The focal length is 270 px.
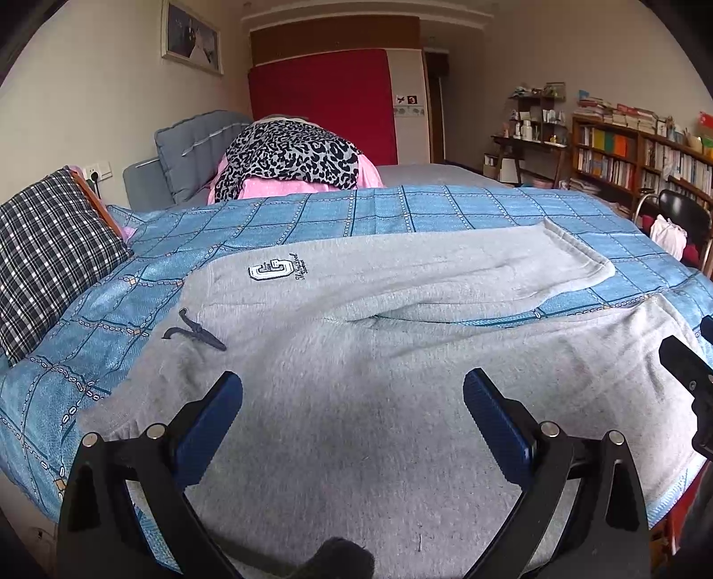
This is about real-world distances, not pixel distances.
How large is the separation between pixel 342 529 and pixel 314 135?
1334 millimetres

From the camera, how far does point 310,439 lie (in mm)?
167

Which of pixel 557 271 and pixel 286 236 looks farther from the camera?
pixel 286 236

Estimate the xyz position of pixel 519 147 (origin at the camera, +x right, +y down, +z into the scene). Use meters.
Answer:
(2.170, -1.914, 2.717)

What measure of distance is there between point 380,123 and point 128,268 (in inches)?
135.67

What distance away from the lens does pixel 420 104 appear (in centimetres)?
319.1

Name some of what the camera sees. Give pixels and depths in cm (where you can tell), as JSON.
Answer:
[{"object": "plaid pillow", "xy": [49, 254]}, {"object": "dark drawstring", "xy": [194, 332], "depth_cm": 26.0}, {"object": "blue checked bedspread", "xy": [401, 209], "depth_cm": 61.8}]

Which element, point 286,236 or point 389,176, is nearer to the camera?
point 286,236

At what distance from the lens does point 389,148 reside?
125.96 inches

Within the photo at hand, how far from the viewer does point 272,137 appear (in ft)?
3.728

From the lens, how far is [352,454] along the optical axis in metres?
0.159

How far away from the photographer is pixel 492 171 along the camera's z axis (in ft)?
10.223

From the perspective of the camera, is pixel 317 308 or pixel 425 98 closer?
pixel 317 308

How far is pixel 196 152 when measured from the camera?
3.927 ft

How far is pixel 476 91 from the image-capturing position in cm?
315.3

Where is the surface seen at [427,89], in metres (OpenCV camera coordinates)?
(1.073, -2.980, 3.064)

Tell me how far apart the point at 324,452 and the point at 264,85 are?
398.1 cm

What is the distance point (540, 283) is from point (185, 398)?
43.4cm
